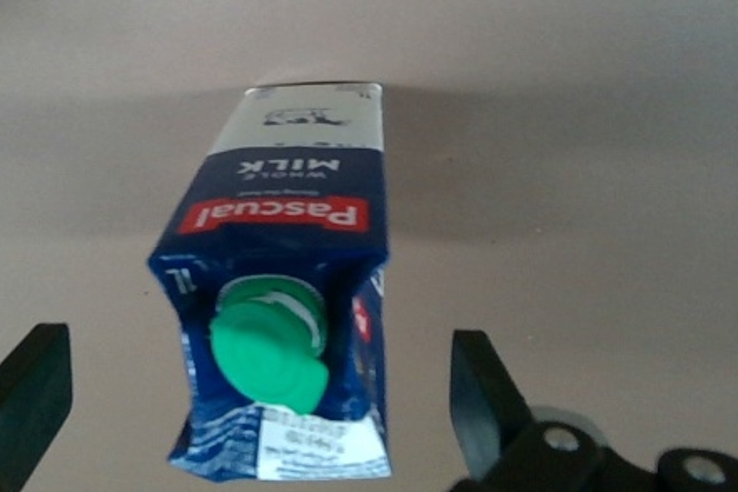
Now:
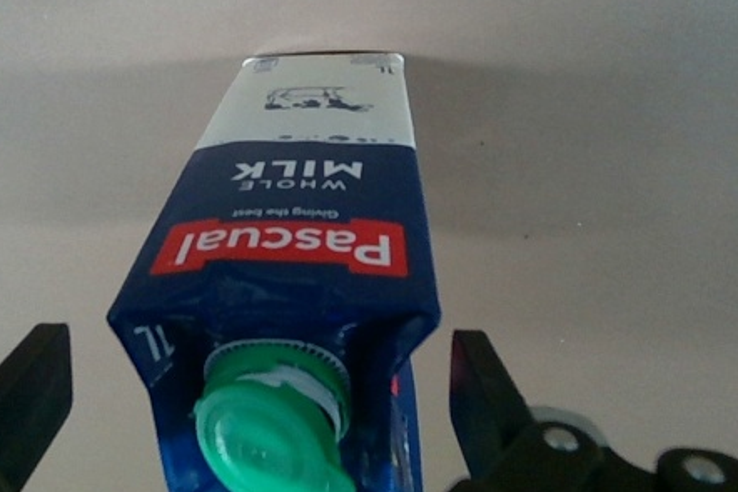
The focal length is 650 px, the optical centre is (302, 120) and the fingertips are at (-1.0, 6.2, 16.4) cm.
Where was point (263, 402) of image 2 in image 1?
[261, 314]
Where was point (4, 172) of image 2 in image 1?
[31, 189]
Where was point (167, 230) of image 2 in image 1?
[189, 207]
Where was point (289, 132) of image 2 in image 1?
[283, 140]
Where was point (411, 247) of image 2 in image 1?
[372, 214]
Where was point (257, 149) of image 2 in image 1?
[257, 152]
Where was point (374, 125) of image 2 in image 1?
[351, 135]
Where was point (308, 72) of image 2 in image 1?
[299, 98]
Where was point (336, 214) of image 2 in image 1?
[316, 193]
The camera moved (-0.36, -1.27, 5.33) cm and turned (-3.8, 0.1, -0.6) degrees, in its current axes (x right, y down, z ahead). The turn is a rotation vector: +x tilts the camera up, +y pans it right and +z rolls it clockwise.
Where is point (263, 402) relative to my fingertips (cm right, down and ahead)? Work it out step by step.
Match in image 1: (261, 314)
Lens distortion: small
With the camera's turn undone = (261, 314) rotated by (3.8, -0.1, 0.6) degrees = (259, 267)
Disparity in y = 267 - 402 = -135 px
Pixels from centre = 267 - 120 = 147 px
Depth = (focal length * move down - pixels from centre * move ahead) / disparity = (650 * (-1.27) - 147 * 5.33) / (-135) = (-825.5 - 783.51) / (-135) = -1609.01 / (-135) = 11.9 cm
Right of the camera = (x - centre x) * depth / focal length = (263 - 302) * 11.9 / 650 = -0.7 cm
Down from the camera = (y - centre y) * depth / focal length = (402 - 120) * 11.9 / 650 = 5.2 cm
Offset = (right, down, depth) - fingertips = (-0.7, 5.2, 11.9) - (-1.0, 6.2, 16.4) = (0.3, -1.0, -4.5) cm
Would the fingertips close on that exact spot? maybe
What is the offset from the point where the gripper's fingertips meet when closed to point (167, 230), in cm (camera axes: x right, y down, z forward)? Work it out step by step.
Match in image 1: (189, 207)
Lens distortion: small
With the camera's turn undone = (189, 207) rotated by (3.8, -0.1, 0.6) degrees = (188, 162)
Disparity in y = 162 - 230 = -68 px
Pixels from centre = 162 - 120 = 42 px
Depth = (focal length * move down - pixels from centre * move ahead) / disparity = (650 * (-1.27) - 42 * 5.33) / (-68) = (-825.5 - 223.86) / (-68) = -1049.36 / (-68) = 15.4 cm
Right of the camera = (x - centre x) * depth / focal length = (167 - 302) * 15.4 / 650 = -3.2 cm
Down from the camera = (y - centre y) * depth / focal length = (230 - 120) * 15.4 / 650 = 2.6 cm
Offset = (right, down, depth) - fingertips = (-3.2, 2.6, 15.4) - (-1.0, 6.2, 16.4) = (-2.2, -3.6, -1.0) cm
Would the fingertips close on that exact spot? no
